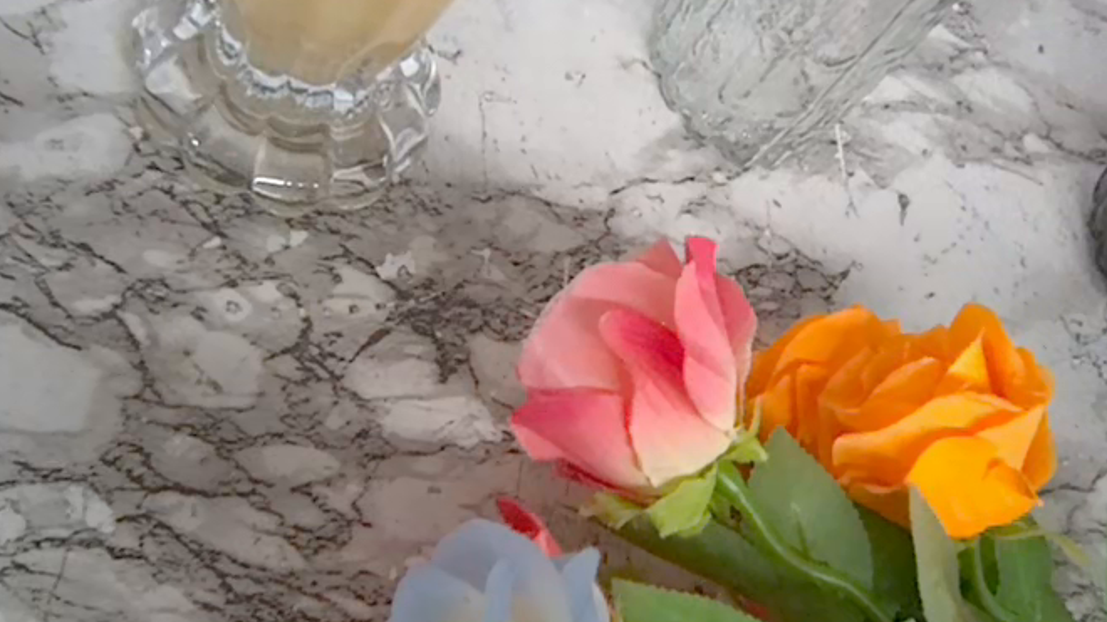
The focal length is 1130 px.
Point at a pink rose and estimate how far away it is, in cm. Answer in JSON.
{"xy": [643, 339], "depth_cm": 26.1}
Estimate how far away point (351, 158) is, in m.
0.333
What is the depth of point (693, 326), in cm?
26.7
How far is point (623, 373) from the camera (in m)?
0.259
